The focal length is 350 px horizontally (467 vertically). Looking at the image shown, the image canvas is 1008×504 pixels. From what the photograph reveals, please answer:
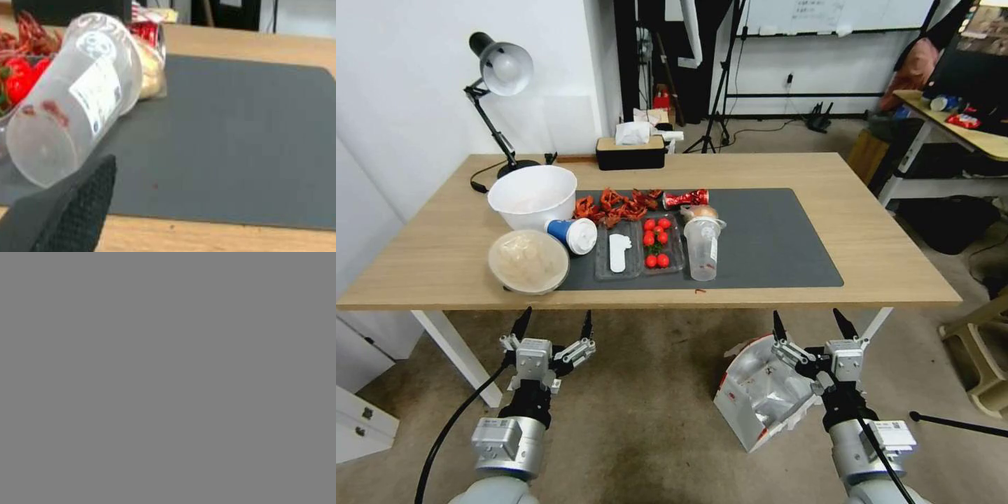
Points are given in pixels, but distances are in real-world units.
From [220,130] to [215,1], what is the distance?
7.988 ft

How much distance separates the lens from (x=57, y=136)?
0.267 metres

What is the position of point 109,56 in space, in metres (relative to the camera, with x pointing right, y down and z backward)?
(-0.050, -0.046, -0.333)

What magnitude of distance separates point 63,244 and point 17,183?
234 mm

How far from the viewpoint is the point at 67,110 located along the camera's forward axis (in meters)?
0.273

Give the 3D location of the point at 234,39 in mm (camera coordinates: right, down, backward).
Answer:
(142, -135, -732)

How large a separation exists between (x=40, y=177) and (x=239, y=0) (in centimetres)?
255.4

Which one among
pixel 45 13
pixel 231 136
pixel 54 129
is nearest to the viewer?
pixel 54 129

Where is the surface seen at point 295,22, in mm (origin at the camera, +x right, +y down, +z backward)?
(1018, -622, -2716)

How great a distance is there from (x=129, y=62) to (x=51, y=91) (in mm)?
90

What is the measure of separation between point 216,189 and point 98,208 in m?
0.194

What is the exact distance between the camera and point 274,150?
0.347 metres

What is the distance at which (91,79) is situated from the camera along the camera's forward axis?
30.3cm

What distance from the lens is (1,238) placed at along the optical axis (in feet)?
0.268

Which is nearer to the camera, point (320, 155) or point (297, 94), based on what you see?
point (320, 155)

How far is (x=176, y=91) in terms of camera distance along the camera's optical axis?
475 mm

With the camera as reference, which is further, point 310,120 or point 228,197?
point 310,120

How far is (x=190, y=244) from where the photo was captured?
240mm

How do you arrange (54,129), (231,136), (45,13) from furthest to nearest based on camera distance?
(45,13) > (231,136) > (54,129)

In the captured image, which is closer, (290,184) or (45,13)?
(290,184)

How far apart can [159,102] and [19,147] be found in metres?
0.193

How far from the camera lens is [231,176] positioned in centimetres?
30.7

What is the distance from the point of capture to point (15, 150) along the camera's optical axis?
28.0cm
